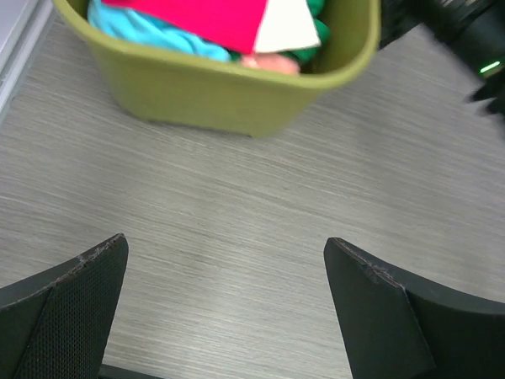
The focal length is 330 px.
If a curtain were drawn across the photo starting from the left edge, would the olive-green basket @ x=162, y=84 be hidden before the centre is?

yes

Starting from the centre of the picture, which direction leads away from the cloth @ x=128, y=24, left or right?

right

Mirror this picture across its vertical midline: is the cloth @ x=128, y=24 now left or right of centre?

right

Were the olive-green basket @ x=162, y=84 exchanged with an item placed at the very middle of the picture, in which direction, left or right, would the olive-green basket @ x=162, y=84 be carried?

right

